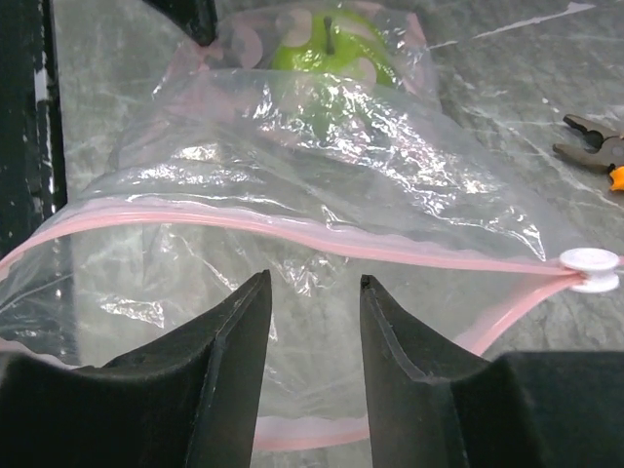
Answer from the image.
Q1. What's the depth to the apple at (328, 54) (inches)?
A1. 9.7 inches

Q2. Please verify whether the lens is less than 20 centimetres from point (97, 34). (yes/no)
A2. no

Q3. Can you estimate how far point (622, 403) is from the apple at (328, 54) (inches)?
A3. 9.7 inches

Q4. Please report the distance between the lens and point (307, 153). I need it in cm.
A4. 20.3 centimetres

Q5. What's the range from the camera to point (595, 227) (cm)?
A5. 27.4 centimetres

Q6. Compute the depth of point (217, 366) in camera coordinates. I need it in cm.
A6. 8.1 centimetres

